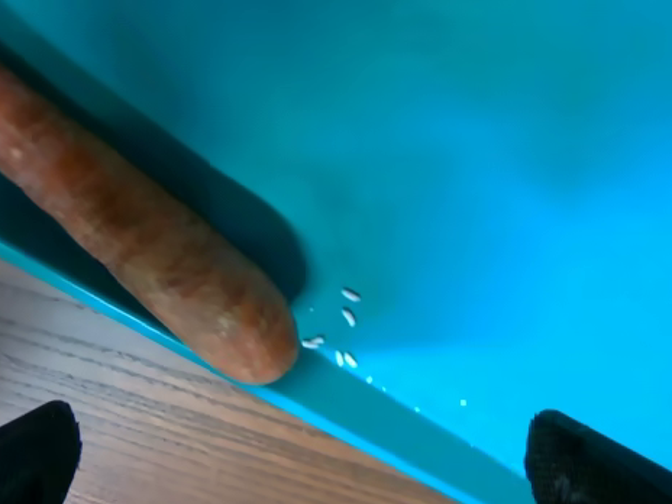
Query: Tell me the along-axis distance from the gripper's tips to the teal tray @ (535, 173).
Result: 55 mm.
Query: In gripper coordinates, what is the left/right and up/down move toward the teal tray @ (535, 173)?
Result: 63 mm right; 38 mm up.
